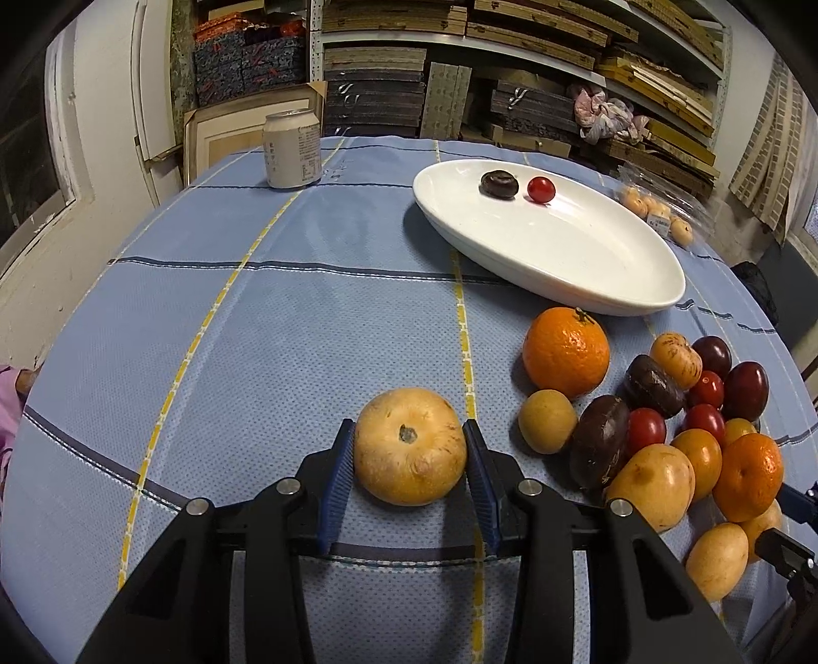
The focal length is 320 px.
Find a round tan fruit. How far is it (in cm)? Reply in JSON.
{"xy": [410, 443], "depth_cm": 10.2}
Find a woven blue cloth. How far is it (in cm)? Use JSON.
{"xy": [251, 316], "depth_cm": 17.3}
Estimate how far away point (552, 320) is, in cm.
13.6
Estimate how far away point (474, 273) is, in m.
0.214
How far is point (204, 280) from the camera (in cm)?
19.2
